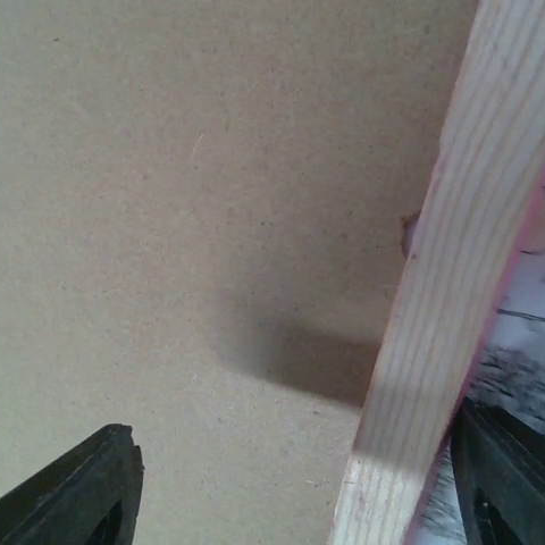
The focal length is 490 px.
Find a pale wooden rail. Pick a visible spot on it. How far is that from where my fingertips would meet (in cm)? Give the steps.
Where the fingertips would meet: at (295, 450), depth ≈ 9.5 cm
Pale wooden rail: at (529, 40), depth ≈ 7.1 cm
Ahead = object depth − fingertip depth = 7.1 − 9.5 = -2.4 cm
Right of the fingertips ≈ 3.4 cm
Down from the fingertips ≈ -6.9 cm
Straight-line distance = √(ahead² + right² + down²) = √((-2.4)² + 3.4² + (-6.9)²) = 8.1 cm
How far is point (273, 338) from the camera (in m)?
0.112
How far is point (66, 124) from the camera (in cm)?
13.0
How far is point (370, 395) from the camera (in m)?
0.094
